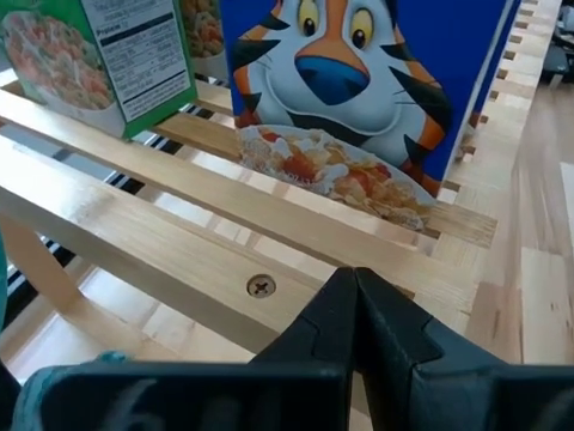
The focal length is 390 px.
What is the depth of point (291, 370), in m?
0.04
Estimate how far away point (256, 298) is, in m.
0.11
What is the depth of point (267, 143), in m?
0.13
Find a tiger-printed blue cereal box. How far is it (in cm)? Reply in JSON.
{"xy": [358, 72], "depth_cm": 10.0}
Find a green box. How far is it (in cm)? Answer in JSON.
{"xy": [97, 52], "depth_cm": 13.2}
